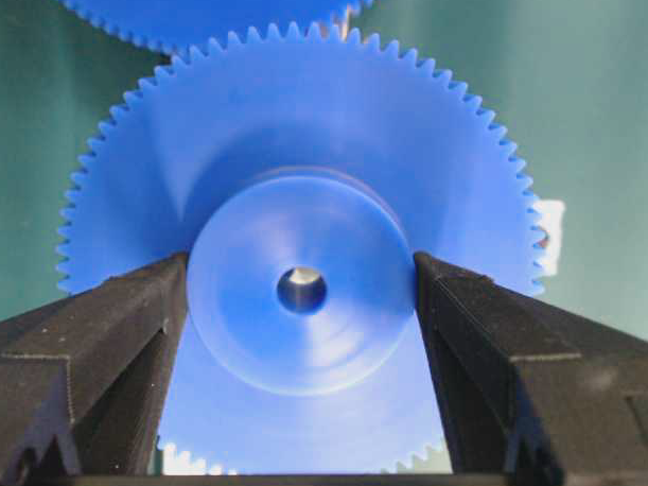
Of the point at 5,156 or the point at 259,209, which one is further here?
the point at 5,156

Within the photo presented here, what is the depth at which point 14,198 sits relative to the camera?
278 mm

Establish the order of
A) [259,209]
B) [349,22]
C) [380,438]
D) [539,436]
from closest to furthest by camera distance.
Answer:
[539,436]
[259,209]
[380,438]
[349,22]

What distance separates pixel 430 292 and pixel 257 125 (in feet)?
0.182

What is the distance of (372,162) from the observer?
161 mm

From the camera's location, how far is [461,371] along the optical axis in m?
0.138

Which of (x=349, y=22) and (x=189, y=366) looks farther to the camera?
(x=349, y=22)

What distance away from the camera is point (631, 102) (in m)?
0.267

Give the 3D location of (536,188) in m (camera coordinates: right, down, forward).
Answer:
(0.086, -0.022, 0.274)

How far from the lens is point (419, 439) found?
17.8cm

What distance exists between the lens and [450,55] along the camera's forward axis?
0.867 ft

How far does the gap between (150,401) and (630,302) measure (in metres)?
0.220

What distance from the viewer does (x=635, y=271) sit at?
0.918ft

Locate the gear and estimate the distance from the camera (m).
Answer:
(299, 258), 0.154 m

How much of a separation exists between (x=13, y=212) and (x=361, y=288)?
186 millimetres

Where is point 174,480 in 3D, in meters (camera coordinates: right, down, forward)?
(-0.018, 0.029, 0.083)

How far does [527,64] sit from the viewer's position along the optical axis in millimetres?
265

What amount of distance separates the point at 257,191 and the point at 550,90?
0.165 m
